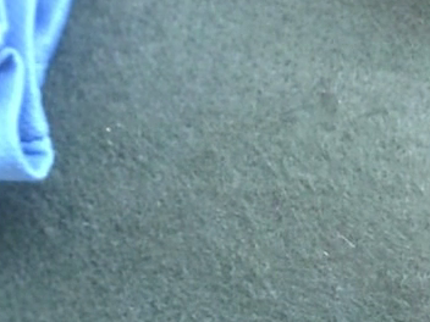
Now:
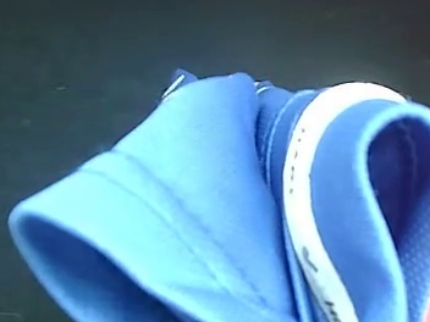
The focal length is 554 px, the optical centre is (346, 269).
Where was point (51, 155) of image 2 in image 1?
out of view
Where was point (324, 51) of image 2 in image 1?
out of view
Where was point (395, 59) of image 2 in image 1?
out of view
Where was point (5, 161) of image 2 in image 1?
out of view
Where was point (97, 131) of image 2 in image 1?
out of view
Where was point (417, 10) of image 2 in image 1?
out of view
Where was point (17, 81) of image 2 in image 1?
out of view
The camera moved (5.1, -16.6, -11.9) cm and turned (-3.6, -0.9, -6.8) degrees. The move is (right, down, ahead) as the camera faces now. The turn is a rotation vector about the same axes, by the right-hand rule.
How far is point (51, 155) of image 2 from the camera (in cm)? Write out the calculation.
Same point in image 1: out of view, so can't triangulate
Depth by eye ≈ 25.9 cm
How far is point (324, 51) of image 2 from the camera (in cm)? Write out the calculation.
Same point in image 1: out of view, so can't triangulate
Depth by eye ≈ 27.7 cm
